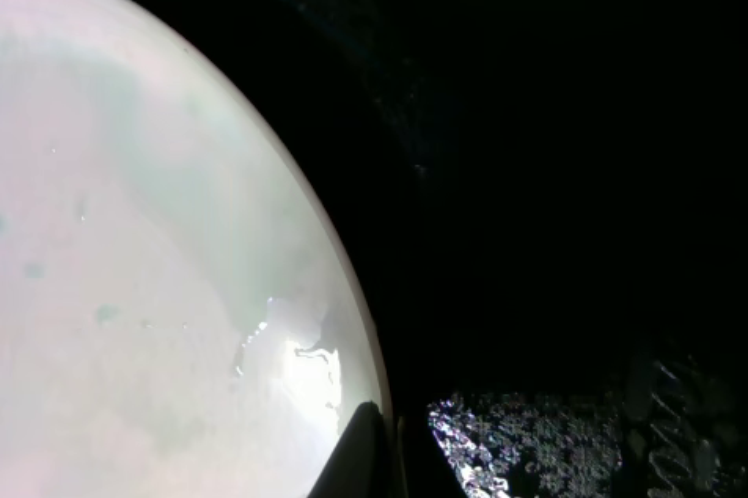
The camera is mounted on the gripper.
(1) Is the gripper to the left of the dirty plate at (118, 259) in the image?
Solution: No.
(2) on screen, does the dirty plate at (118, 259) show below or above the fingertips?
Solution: Above.
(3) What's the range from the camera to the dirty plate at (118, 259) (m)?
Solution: 0.120
